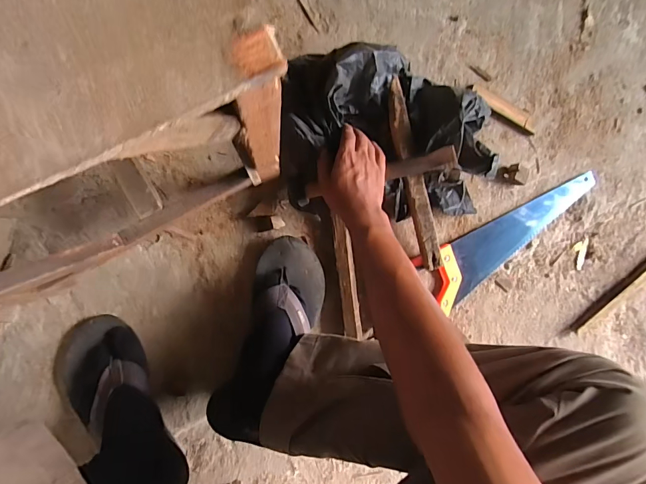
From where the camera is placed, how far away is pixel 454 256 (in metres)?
0.63

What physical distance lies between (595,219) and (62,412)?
3.103 ft

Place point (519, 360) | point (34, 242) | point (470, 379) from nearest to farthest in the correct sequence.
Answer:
1. point (470, 379)
2. point (519, 360)
3. point (34, 242)

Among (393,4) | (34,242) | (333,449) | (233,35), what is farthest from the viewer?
(393,4)

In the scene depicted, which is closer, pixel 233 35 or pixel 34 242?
pixel 233 35

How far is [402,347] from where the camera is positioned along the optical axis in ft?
1.21

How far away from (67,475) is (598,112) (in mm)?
959

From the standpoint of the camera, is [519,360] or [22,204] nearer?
[519,360]

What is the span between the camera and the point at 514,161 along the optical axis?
0.67m

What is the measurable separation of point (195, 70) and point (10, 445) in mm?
456

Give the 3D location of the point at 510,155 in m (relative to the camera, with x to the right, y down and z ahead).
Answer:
(0.329, -0.151, 0.666)

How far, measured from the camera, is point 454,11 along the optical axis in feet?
2.15

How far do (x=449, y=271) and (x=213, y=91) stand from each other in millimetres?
539

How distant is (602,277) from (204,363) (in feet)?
2.42

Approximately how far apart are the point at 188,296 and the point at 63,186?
0.24m

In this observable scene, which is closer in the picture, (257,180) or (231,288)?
(257,180)

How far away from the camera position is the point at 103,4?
0.17m

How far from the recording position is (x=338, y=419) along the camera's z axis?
440 millimetres

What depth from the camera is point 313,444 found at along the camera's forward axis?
44.5 cm

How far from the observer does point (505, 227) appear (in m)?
0.65

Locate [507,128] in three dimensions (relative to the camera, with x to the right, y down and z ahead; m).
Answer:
(0.325, -0.199, 0.667)

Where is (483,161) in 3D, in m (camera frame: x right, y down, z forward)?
(0.243, -0.123, 0.576)

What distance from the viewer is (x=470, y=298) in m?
0.68
